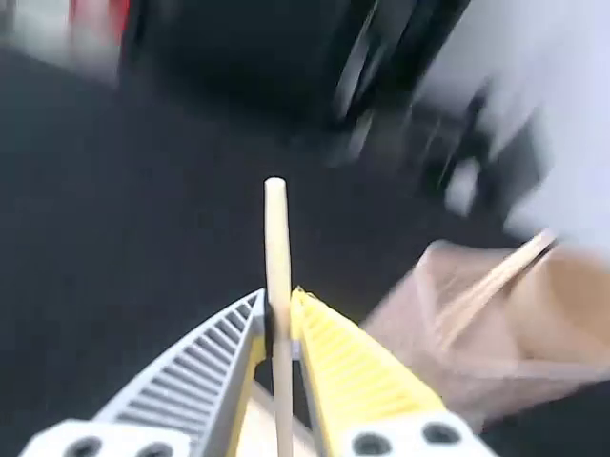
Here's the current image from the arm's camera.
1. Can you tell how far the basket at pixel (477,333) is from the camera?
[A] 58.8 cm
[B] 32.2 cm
[B] 32.2 cm
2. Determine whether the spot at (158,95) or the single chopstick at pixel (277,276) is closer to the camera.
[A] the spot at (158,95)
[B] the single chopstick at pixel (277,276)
[B] the single chopstick at pixel (277,276)
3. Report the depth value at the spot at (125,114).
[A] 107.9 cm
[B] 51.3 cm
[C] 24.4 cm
[B] 51.3 cm
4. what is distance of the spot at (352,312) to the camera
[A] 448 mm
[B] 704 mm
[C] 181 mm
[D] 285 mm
[A] 448 mm
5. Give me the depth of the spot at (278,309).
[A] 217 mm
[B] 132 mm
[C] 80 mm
[B] 132 mm
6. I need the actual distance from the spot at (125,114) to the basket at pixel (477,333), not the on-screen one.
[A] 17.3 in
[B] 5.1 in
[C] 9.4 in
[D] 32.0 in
[A] 17.3 in
